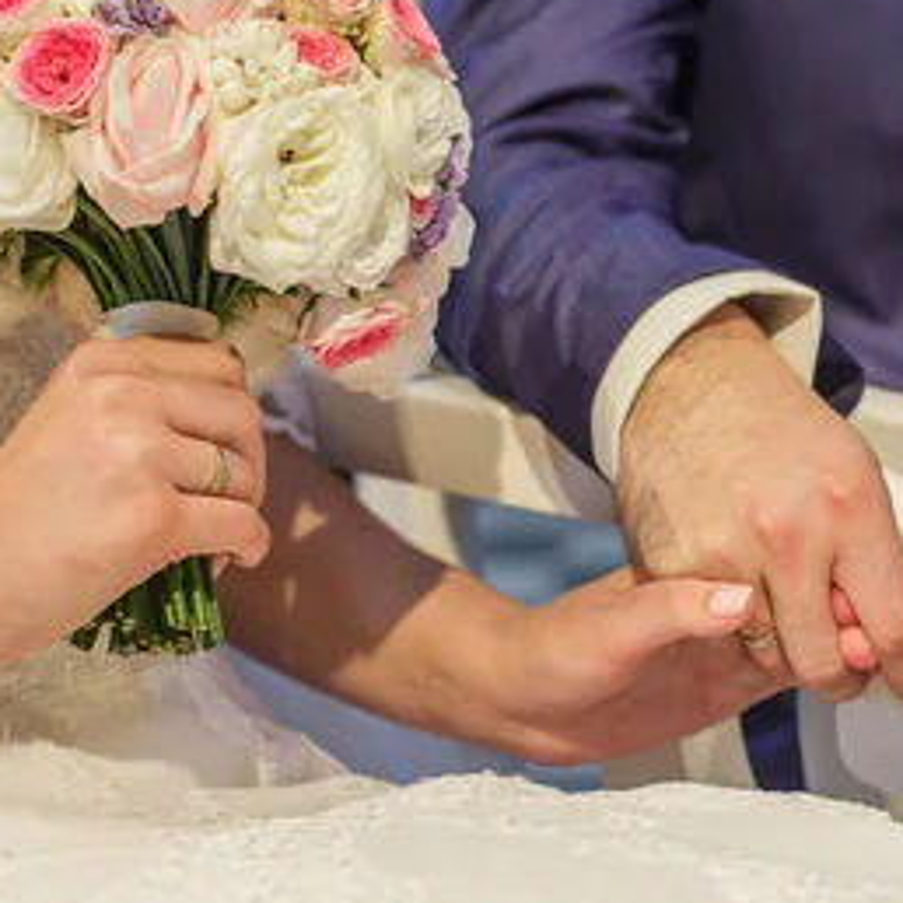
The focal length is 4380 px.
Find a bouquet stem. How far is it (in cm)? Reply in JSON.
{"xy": [152, 309], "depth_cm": 153.0}
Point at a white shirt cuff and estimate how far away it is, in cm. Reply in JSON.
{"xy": [680, 320], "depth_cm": 169.4}
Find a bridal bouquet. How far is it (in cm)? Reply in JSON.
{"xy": [180, 152], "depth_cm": 145.7}
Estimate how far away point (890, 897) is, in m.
1.43
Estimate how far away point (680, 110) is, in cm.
193.3
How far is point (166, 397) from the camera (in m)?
1.50
